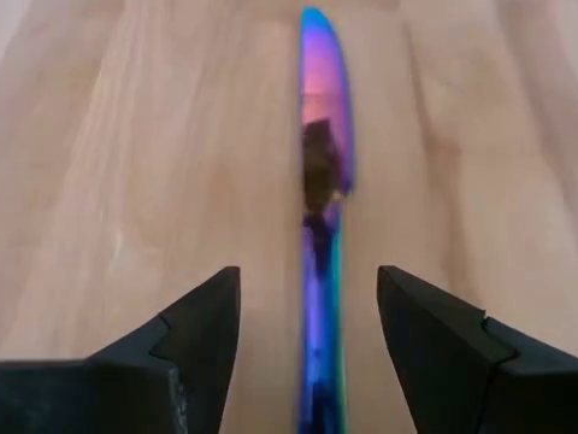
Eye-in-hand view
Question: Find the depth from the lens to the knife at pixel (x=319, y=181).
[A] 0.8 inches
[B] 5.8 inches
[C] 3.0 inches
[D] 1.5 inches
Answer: [B]

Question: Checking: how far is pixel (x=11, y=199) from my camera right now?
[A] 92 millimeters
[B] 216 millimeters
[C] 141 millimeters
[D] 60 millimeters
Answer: [C]

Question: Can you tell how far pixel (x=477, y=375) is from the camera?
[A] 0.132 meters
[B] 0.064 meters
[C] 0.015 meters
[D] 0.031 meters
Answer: [B]

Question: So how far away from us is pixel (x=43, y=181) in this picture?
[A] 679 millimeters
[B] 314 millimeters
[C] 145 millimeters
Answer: [C]

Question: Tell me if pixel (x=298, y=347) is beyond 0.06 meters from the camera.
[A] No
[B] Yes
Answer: [B]

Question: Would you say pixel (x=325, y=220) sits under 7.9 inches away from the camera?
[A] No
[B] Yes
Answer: [B]

